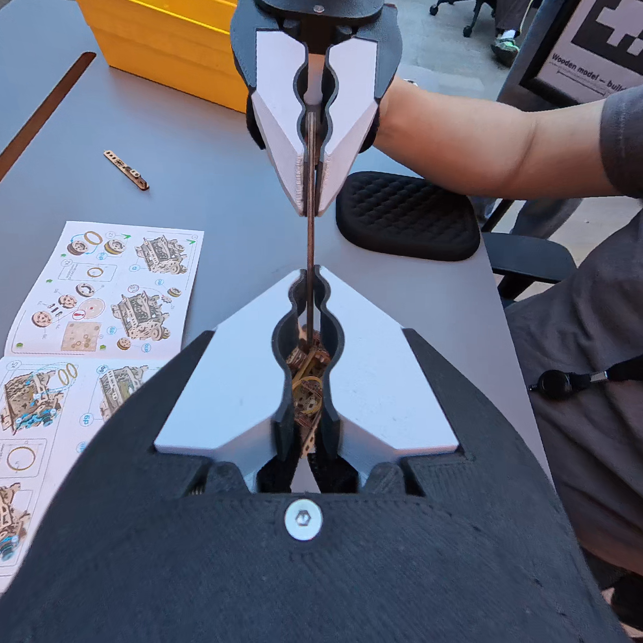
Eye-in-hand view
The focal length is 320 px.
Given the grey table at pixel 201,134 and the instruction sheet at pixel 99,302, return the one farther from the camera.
the grey table
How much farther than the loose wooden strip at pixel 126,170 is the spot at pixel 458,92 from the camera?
approximately 168.6 cm
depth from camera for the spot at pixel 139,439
approximately 6.7 cm
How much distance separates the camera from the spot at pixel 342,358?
approximately 8.7 cm
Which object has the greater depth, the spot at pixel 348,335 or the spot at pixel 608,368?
the spot at pixel 608,368
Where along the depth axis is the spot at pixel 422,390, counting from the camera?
approximately 7.9 cm
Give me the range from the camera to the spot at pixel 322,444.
approximately 27.1 cm
